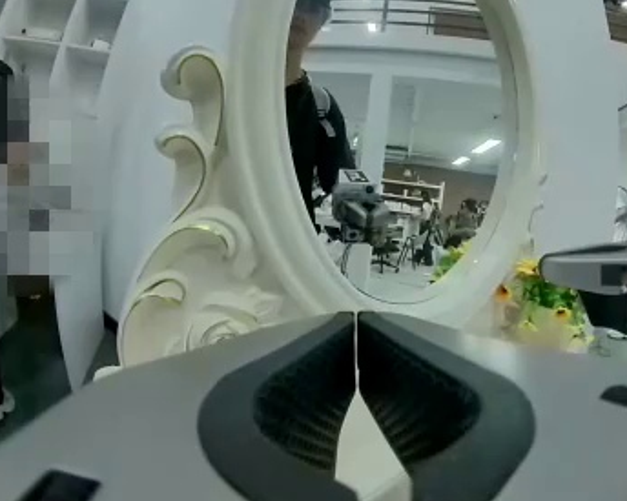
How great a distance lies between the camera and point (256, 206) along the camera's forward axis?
8.55 inches

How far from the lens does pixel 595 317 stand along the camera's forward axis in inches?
7.49

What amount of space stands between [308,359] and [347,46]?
3260 mm

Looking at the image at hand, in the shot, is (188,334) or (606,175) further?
(606,175)

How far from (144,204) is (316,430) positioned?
4.995ft

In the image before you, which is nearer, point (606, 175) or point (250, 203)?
point (250, 203)

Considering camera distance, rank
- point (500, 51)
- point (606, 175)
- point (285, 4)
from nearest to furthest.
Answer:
point (285, 4) < point (500, 51) < point (606, 175)

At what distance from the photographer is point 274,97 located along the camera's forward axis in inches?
7.76

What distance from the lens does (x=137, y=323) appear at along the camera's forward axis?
0.210 meters

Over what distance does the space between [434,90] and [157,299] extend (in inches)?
121.07

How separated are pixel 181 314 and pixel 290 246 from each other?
0.353 feet

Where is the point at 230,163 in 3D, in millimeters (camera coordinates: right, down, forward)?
(-65, -65, 203)

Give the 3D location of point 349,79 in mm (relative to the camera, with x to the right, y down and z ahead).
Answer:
(346, -1810, 2528)

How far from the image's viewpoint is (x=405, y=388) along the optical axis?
8.7 centimetres

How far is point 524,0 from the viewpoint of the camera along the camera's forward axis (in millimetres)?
436

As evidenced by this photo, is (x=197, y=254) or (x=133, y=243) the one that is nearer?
(x=197, y=254)

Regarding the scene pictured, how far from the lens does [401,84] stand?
8.005 ft

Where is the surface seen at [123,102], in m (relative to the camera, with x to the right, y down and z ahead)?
(-1.051, -0.720, 1.206)

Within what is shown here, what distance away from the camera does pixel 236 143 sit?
0.198 metres

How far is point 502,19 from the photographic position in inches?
12.37

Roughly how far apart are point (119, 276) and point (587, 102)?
2168mm

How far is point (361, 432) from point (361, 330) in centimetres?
23.9

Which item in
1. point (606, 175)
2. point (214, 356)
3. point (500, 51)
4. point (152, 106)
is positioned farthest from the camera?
point (152, 106)
